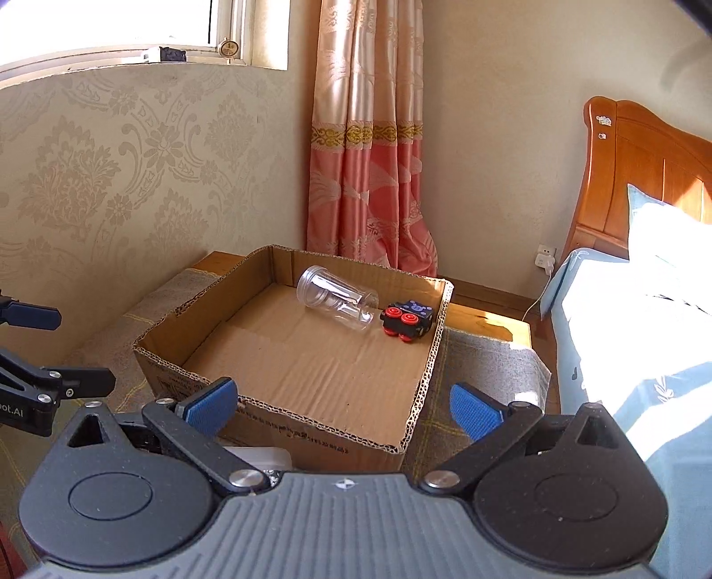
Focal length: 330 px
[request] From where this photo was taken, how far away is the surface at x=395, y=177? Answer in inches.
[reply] Approx. 39.2 in.
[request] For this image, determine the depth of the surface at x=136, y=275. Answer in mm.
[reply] Approx. 446 mm.
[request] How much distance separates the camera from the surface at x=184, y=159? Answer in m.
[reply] Approx. 0.470 m.
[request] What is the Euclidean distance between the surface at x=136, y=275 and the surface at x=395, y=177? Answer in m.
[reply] Approx. 0.821 m.
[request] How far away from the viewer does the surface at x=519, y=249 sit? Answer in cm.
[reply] Approx. 131.6 cm.
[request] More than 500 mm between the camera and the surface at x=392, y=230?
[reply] Yes.
